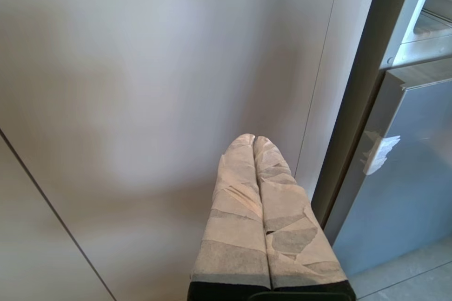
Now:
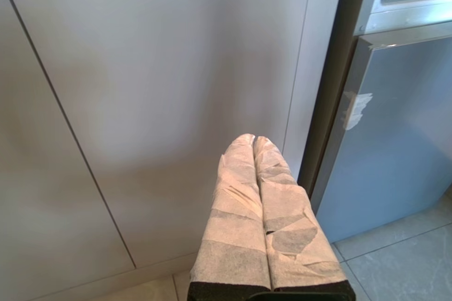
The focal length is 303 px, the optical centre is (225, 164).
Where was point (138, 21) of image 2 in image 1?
[116, 65]
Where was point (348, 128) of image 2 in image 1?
[369, 173]
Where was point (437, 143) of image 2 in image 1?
out of view
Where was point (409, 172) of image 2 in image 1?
[430, 207]
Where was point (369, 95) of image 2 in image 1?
[396, 138]
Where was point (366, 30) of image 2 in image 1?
[395, 62]
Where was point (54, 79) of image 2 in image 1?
[10, 138]
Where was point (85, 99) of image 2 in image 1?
[54, 156]
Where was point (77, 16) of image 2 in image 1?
[35, 63]
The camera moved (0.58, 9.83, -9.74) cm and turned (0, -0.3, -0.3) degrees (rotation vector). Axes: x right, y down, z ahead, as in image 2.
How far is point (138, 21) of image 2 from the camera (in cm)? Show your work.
Same point in image 1: (116, 65)
Lens distortion: small
Corrected for the turn = (116, 65) rotated by (0, 0.3, 0.3) degrees = (118, 65)
Shift in y = 65 − 21 = 44 px
Pixels from centre = 65 − 164 = -99 px
Depth = (focal length × move down − pixels from centre × move ahead) / shift = (303 × 9.83 − (-99) × (-9.74)) / 44 = (2978.49 − 964.26) / 44 = 2014.23 / 44 = 45.8 cm
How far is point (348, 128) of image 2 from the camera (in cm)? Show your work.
Same point in image 1: (369, 173)
Lens distortion: small
Corrected for the turn = (369, 173) rotated by (0, 0.3, 0.3) degrees = (371, 174)
Shift in y = 174 − 128 = 46 px
Pixels from centre = 174 − 164 = 10 px
Depth = (focal length × move down − pixels from centre × move ahead) / shift = (303 × 9.83 − 10 × (-9.74)) / 46 = (2978.49 − (-97.4)) / 46 = 3075.89 / 46 = 66.9 cm
